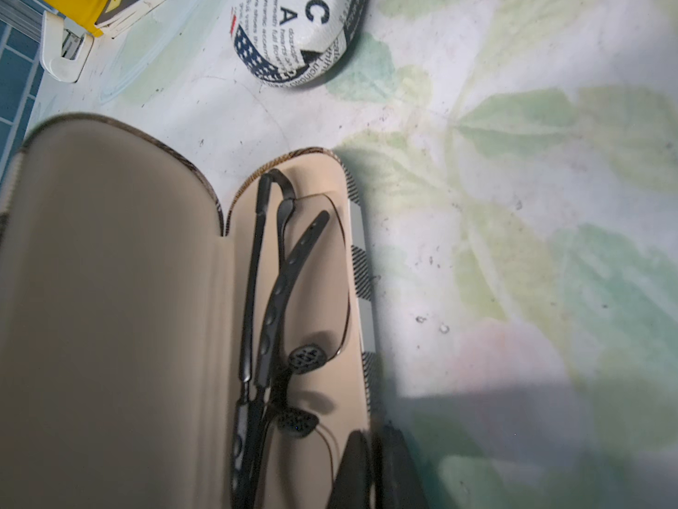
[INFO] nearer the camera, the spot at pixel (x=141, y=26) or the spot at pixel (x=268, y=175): The spot at pixel (x=268, y=175)
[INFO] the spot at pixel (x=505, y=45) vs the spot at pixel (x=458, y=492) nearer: The spot at pixel (x=458, y=492)
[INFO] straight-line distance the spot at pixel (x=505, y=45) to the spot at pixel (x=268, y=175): 10.2 cm
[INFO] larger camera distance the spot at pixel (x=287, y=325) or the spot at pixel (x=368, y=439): The spot at pixel (x=287, y=325)
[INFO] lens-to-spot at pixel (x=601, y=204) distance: 7.9 cm
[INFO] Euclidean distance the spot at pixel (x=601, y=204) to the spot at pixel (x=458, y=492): 8.4 cm
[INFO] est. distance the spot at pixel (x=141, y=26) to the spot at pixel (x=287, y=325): 37.3 cm
